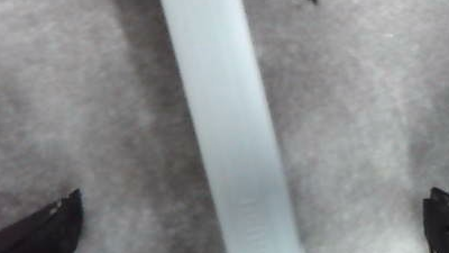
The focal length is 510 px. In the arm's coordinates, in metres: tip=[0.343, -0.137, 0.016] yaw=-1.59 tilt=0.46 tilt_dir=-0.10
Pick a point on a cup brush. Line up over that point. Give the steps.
Cup brush: pixel (214, 93)
Where the gripper would land: (255, 208)
Error right in the picture ≈ -0.011 m
Error up in the picture ≈ 0.029 m
Picture right, in the arm's axes = (cos(yaw), sin(yaw)) = (cos(-1.59), sin(-1.59)) = (-0.019, -1.000)
Picture up, in the arm's axes = (-sin(yaw), cos(yaw)) = (1.000, -0.019)
Move = error right × picture right + error up × picture up = -0.011 × (-0.019, -1.000) + 0.029 × (1.000, -0.019) = (0.029, 0.010) m
Goal = tip + move = (0.343, -0.137) + (0.029, 0.010) = (0.372, -0.127) m
Length of the move = √(0.029² + 0.010²) = 0.031 m
Lined up already (within 0.02 m)? 0.031 ≥ 0.02, so no
